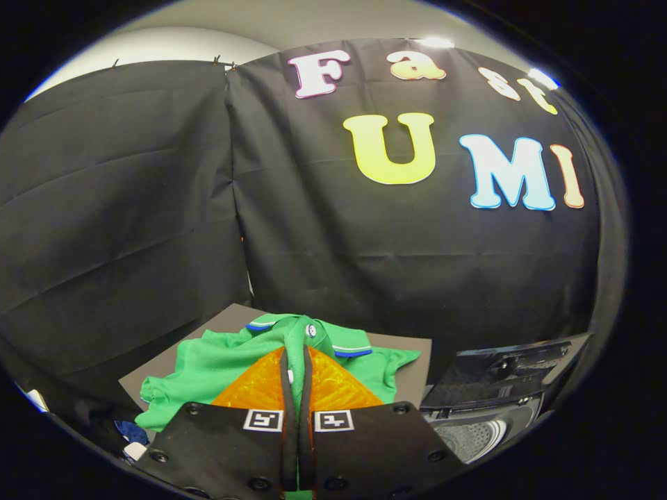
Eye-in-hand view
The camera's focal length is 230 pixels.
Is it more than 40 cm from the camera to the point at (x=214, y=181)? yes
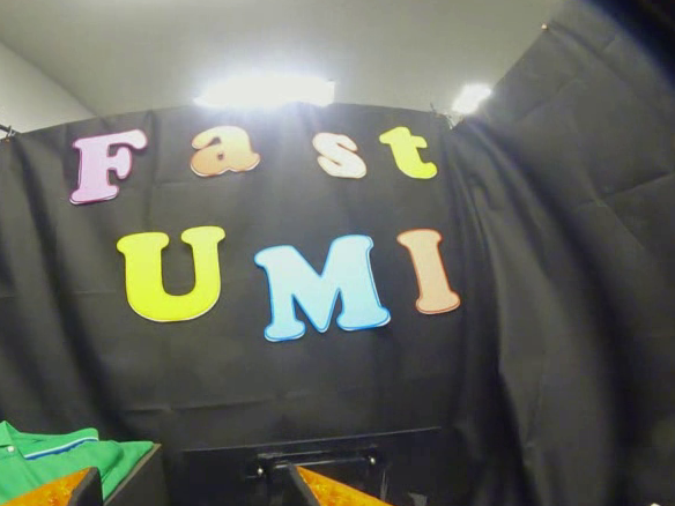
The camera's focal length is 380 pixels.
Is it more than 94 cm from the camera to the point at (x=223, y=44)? yes
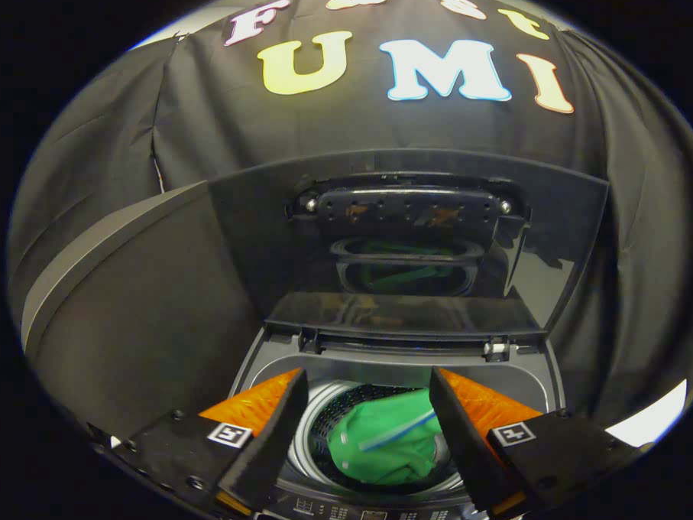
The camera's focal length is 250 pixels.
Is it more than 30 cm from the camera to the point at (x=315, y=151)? yes
